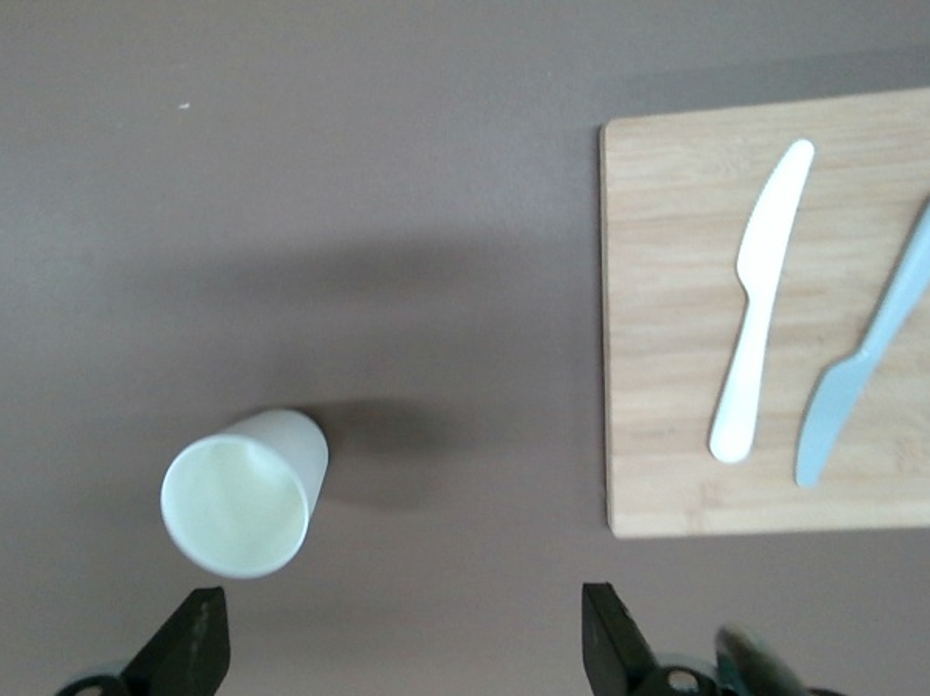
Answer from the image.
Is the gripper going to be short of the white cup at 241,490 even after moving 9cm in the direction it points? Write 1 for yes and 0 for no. 1
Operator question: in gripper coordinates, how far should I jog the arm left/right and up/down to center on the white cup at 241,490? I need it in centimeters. 10.8cm left, then 3.1cm down.
